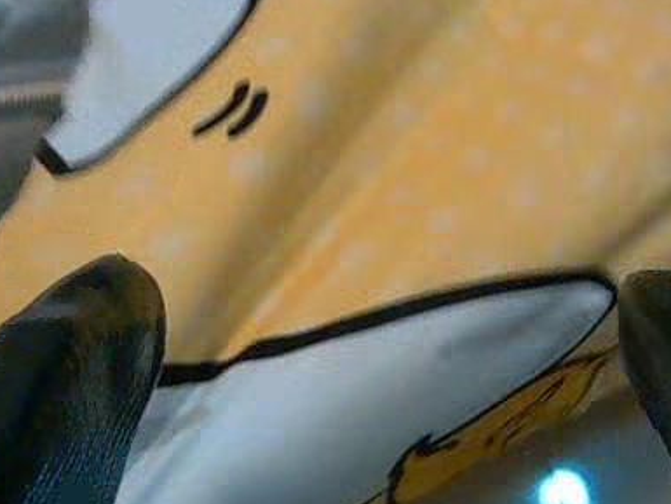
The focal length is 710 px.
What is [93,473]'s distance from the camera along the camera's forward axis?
80 mm

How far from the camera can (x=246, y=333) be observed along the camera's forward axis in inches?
7.45

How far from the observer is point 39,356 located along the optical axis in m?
0.073

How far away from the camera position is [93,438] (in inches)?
3.14

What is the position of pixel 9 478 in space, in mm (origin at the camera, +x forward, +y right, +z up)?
(62, -28, -19)

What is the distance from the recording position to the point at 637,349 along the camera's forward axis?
0.100 metres

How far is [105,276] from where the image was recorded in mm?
97

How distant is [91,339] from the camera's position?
7.8 centimetres

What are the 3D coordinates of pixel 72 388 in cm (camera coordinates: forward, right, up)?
(7.2, -2.7, -1.4)

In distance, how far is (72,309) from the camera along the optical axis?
82 mm

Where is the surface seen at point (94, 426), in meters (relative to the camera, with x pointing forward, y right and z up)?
(0.079, -0.027, -0.019)

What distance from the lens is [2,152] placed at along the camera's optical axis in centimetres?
42.3
